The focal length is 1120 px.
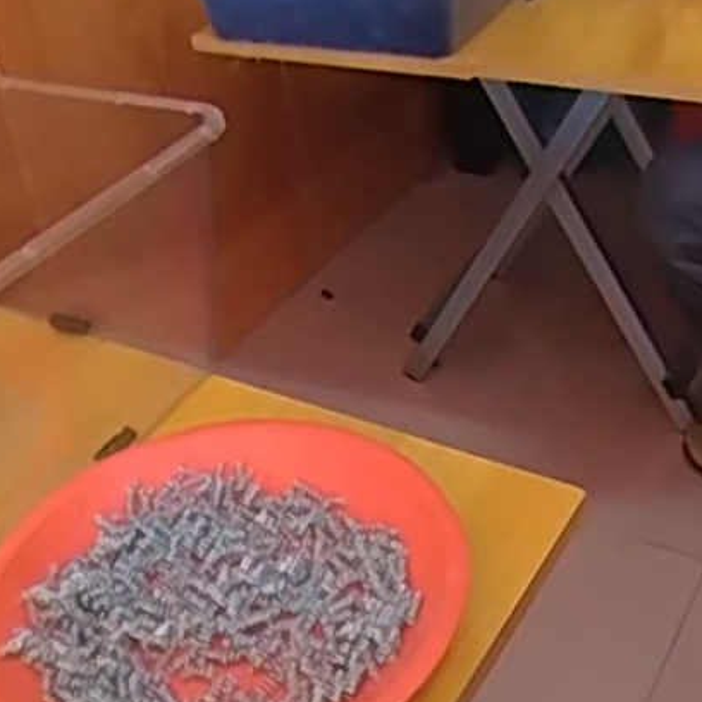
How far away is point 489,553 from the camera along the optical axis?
51.1 cm

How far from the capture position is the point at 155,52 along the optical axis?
1.258 meters

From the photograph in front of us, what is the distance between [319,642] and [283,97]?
3.364 ft

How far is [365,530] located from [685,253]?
523 millimetres

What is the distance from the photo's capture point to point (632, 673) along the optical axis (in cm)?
106.6

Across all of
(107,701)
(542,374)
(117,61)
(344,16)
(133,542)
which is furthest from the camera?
(542,374)

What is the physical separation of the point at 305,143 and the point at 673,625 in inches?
29.11

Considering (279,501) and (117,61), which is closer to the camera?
(279,501)

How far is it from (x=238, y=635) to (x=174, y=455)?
0.108m

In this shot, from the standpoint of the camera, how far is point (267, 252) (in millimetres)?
1604

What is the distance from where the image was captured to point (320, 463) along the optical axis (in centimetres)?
51.9

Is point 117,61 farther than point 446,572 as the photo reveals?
Yes

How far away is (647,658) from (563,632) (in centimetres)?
8.4

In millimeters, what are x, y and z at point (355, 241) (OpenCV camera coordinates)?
(6, -156, 1598)

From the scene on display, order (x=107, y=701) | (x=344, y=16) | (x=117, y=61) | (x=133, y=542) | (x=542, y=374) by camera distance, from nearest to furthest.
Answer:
(x=107, y=701), (x=133, y=542), (x=344, y=16), (x=117, y=61), (x=542, y=374)

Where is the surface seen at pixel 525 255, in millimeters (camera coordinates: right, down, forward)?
(240, -131, 1525)

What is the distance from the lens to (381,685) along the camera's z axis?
42.3 cm

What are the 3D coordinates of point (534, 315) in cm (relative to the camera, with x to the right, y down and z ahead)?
(25.6, -4.9, 155.3)

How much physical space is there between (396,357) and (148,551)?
1.205 m

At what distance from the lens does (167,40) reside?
1257 mm

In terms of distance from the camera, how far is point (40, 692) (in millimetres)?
435

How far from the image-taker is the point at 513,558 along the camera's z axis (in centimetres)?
51.0

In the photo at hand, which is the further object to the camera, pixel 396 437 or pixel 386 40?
pixel 386 40
